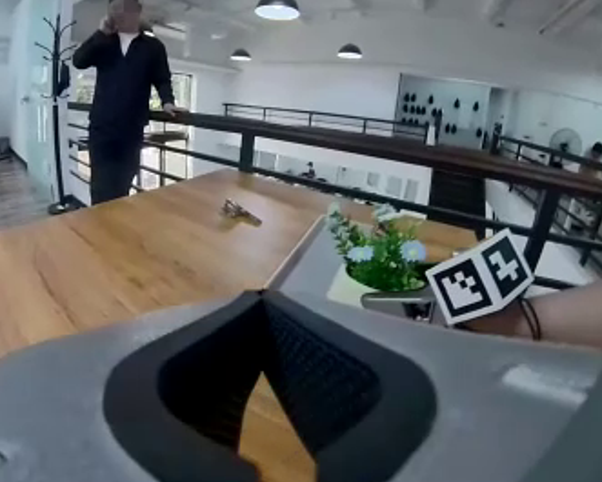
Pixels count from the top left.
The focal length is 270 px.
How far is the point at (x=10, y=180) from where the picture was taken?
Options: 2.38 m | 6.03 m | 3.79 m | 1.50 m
2.38 m
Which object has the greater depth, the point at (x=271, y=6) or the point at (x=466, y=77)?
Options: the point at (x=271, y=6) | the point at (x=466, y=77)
the point at (x=466, y=77)
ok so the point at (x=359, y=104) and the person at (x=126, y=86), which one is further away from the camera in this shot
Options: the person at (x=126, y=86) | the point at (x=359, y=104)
the point at (x=359, y=104)
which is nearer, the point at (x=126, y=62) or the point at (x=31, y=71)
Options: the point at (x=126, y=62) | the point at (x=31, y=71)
the point at (x=126, y=62)
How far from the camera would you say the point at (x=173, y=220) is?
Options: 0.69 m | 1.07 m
0.69 m
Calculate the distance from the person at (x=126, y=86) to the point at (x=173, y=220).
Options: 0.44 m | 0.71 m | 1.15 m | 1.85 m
1.15 m
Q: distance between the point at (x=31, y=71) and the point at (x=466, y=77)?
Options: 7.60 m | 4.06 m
7.60 m
